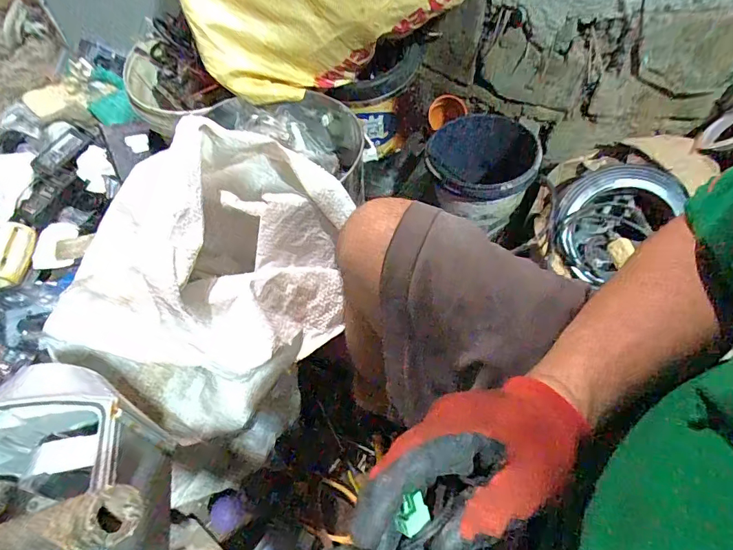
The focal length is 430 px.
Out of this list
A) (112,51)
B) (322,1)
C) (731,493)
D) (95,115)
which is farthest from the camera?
(112,51)

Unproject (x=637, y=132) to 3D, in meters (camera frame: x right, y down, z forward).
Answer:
(0.592, -0.311, 0.949)

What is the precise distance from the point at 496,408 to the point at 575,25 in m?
0.861

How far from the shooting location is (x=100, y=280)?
550 mm

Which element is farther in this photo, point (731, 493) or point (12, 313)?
point (12, 313)

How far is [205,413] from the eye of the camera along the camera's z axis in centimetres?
54.4

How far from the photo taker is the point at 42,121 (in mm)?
1035

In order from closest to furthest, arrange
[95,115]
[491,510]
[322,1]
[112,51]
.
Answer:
[491,510], [322,1], [95,115], [112,51]

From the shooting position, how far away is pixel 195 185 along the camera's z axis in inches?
20.53

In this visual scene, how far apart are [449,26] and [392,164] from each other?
0.300 metres

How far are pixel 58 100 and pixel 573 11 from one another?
3.776 feet

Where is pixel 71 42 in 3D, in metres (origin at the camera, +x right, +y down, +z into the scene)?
(-0.895, -0.707, 1.321)

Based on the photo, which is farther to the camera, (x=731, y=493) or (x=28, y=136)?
(x=28, y=136)

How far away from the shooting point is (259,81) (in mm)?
709

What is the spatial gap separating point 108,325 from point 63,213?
58.3 centimetres

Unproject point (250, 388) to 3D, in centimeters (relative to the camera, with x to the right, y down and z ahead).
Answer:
(-14.1, 13.8, 52.8)

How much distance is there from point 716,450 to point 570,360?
10.7 cm

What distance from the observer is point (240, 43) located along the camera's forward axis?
673 millimetres

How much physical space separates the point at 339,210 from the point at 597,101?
0.653m

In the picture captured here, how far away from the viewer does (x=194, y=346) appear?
44.7 centimetres

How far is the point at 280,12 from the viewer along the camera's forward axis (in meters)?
0.644

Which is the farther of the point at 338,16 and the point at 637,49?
the point at 637,49

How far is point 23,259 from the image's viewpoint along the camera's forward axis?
0.866 metres
